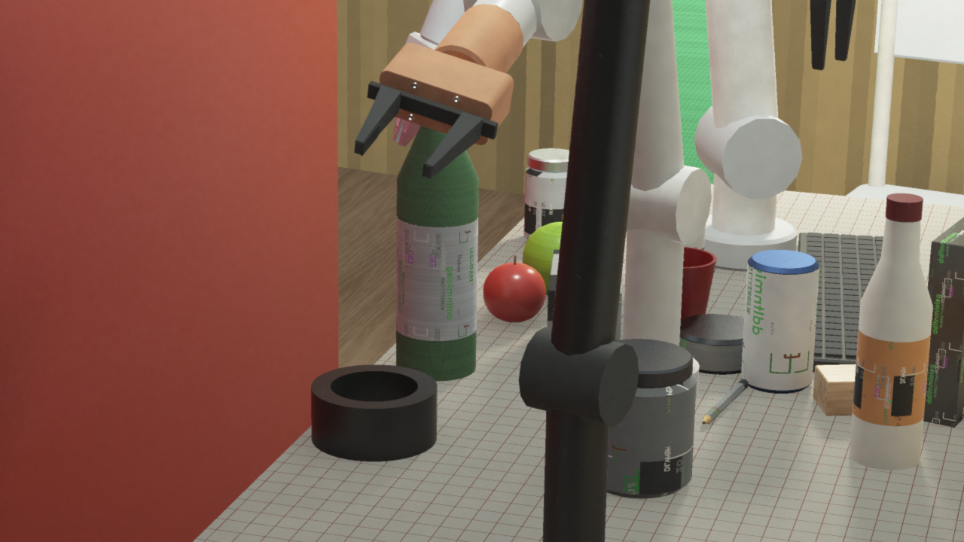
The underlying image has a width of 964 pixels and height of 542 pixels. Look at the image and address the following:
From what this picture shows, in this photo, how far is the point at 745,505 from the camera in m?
1.725

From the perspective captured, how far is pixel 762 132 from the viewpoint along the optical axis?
90.30 inches

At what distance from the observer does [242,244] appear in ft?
8.329

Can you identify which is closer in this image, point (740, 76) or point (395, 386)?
point (395, 386)

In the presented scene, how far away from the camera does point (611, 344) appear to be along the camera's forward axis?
1437mm

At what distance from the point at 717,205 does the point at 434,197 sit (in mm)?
518

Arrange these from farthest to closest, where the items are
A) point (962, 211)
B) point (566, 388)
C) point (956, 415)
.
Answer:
point (962, 211) > point (956, 415) > point (566, 388)

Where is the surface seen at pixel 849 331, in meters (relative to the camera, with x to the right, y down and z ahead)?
(0.362, 0.060, 2.092)

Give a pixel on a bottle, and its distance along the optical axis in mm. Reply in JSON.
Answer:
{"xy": [893, 347], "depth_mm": 1768}

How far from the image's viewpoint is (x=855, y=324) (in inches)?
83.26

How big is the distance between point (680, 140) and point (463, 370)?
1.021 feet

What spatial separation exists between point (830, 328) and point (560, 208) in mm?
411

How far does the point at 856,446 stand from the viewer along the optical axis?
1.812 m

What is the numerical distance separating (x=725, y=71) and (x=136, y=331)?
692mm

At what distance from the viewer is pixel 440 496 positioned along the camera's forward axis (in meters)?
1.732

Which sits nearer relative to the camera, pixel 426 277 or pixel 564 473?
pixel 564 473

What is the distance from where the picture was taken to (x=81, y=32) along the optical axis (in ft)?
6.832

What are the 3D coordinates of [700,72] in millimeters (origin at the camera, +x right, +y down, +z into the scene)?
(357, -324, 3467)

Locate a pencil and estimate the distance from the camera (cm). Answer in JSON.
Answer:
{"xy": [725, 401], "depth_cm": 192.7}
